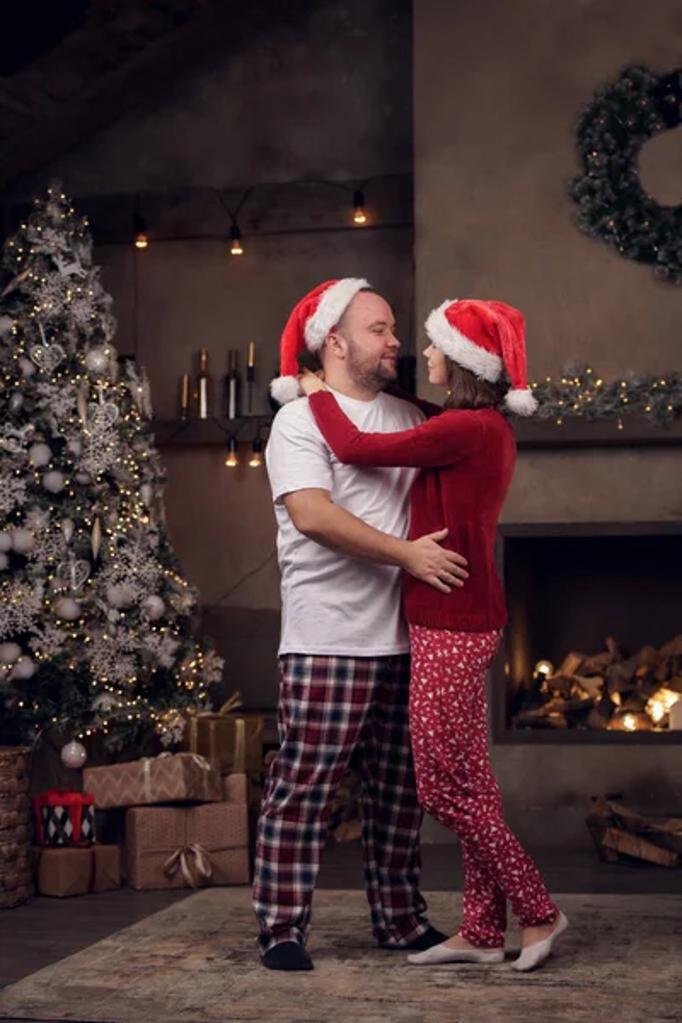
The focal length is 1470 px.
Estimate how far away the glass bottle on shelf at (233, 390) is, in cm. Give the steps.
Edge pixels: (232, 350), (232, 420)
Physical size ~ 33.3 cm
Size in the image = 420 - 350 = 70 px
Distance = focal length * physical size / size in the image = 1470 * 33.3 / 70 = 699.3 cm
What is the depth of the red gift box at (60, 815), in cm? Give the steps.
Edge pixels: (34, 818), (94, 818)
Physical size ~ 20.2 cm
Size in the image = 94 - 34 = 60 px
Distance = focal length * physical size / size in the image = 1470 * 20.2 / 60 = 494.9 cm
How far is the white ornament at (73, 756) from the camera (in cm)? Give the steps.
Edge pixels: (74, 740), (74, 769)
Physical size ~ 10.5 cm
Size in the image = 769 - 740 = 29 px
Distance = focal length * physical size / size in the image = 1470 * 10.5 / 29 = 532.2 cm
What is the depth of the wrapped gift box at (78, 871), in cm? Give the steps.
Edge pixels: (36, 874), (120, 869)
Physical size ~ 27.8 cm
Size in the image = sqrt((120 - 36)**2 + (874 - 869)**2) = 84 px
Distance = focal length * physical size / size in the image = 1470 * 27.8 / 84 = 486.5 cm
